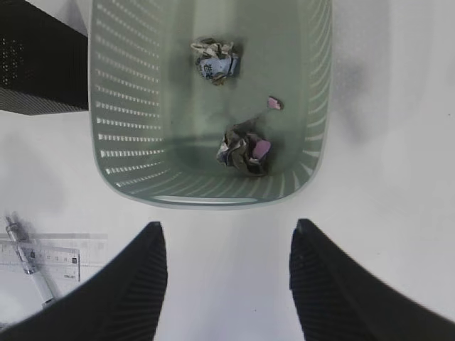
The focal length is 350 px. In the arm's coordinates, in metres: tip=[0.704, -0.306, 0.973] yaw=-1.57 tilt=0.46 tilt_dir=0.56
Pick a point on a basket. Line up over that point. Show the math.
Basket: at (213, 192)
Going straight down, the gripper lands at: (267, 185)
Error right in the image ≈ -0.039 m
Error up in the image ≈ -0.005 m
Image right, in the arm's axes = (cos(yaw), sin(yaw)) = (cos(-1.57), sin(-1.57)) = (0.001, -1.000)
Image up, in the arm's axes = (-sin(yaw), cos(yaw)) = (1.000, 0.001)
Move = error right × image right + error up × image up = -0.039 × (0.001, -1.000) + (-0.005) × (1.000, 0.001) = (-0.005, 0.039) m
New position = tip + move = (0.704, -0.306) + (-0.005, 0.039) = (0.699, -0.267) m
Distance to move = √((-0.005)² + 0.039²) = 0.039 m
Lined up before the move (within 0.02 m)? 0.039 ≥ 0.02, so no
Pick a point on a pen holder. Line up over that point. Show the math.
Pen holder: at (35, 64)
Going straight down, the gripper lands at: (267, 185)
Error right in the image ≈ -0.178 m
Error up in the image ≈ 0.091 m
Image right, in the arm's axes = (cos(yaw), sin(yaw)) = (cos(-1.57), sin(-1.57)) = (0.001, -1.000)
Image up, in the arm's axes = (-sin(yaw), cos(yaw)) = (1.000, 0.001)
Move = error right × image right + error up × image up = -0.178 × (0.001, -1.000) + 0.091 × (1.000, 0.001) = (0.091, 0.178) m
New position = tip + move = (0.704, -0.306) + (0.091, 0.178) = (0.795, -0.128) m
Distance to move = √(0.091² + 0.178²) = 0.200 m
Lined up before the move (within 0.02 m)? 0.200 ≥ 0.02, so no
